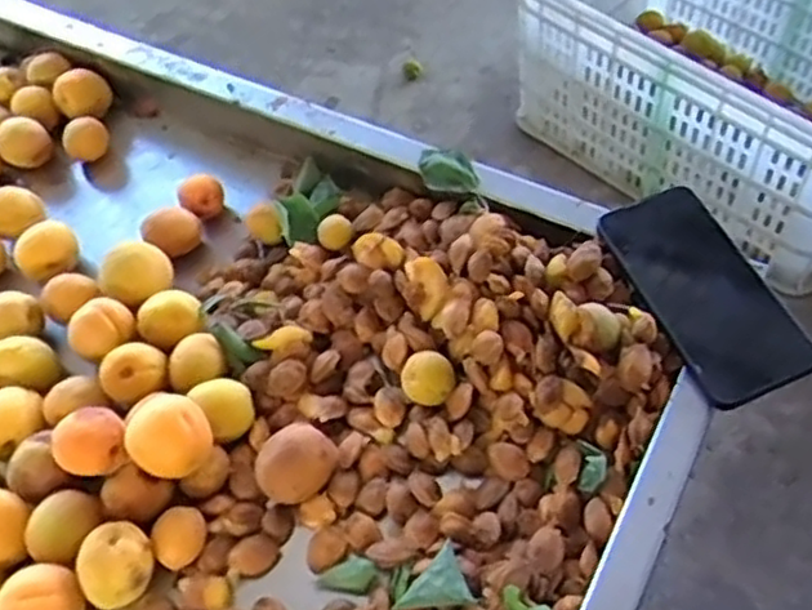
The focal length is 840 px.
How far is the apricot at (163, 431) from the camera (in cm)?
51.3
